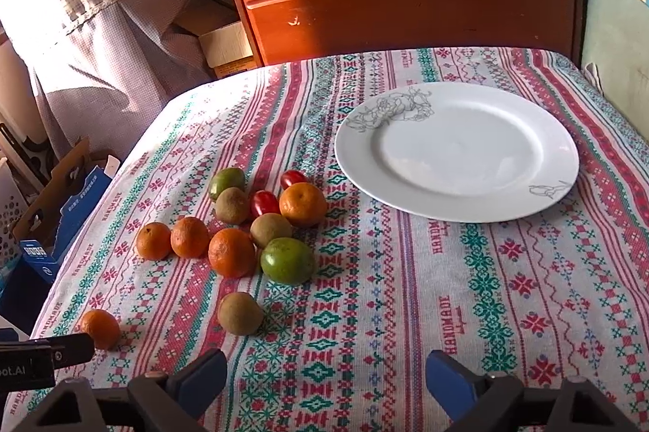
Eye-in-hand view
Between the lone kiwi at (239,312) and the wooden headboard at (410,1), how far is it?
Answer:
407 mm
the lone kiwi at (239,312), width
Answer:
27 mm
What distance separates the empty white plate at (456,153) from the camera?
Answer:
274 mm
Distance of the wooden headboard at (410,1) from the lens?
Answer:
351 mm
